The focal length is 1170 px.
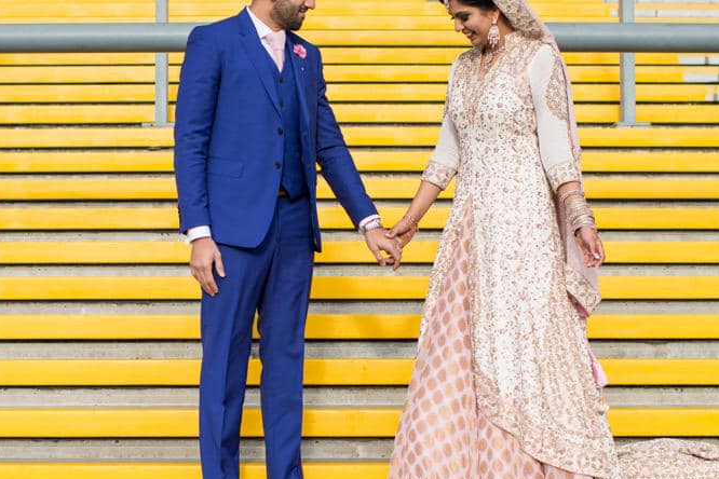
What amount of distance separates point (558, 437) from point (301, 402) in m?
0.68

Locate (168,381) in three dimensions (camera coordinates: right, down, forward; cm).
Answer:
(-59, 44, 355)

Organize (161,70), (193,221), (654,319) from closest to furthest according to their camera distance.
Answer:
(193,221)
(654,319)
(161,70)

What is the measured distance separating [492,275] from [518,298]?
0.09 metres

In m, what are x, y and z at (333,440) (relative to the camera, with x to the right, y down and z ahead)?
(-0.08, 0.59, 3.39)

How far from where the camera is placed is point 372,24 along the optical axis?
578 centimetres

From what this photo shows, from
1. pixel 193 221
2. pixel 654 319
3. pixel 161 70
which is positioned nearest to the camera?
pixel 193 221

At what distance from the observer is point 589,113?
196 inches

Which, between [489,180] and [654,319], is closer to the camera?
[489,180]

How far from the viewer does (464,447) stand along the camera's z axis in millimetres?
2974

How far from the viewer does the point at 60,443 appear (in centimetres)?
333

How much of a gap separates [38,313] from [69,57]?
2.01 m

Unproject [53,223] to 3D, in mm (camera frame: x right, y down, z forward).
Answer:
(-1092, -55, 4140)

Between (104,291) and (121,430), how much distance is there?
0.66m

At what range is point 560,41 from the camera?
12.6ft

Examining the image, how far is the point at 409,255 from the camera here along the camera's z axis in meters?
4.06

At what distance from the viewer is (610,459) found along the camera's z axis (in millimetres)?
3005

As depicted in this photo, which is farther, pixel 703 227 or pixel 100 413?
pixel 703 227

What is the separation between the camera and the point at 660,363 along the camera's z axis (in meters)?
3.62

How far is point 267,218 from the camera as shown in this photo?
3.02 meters

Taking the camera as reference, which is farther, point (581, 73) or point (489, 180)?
point (581, 73)

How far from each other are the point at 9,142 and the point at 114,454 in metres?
1.78

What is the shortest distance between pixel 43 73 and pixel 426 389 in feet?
9.82
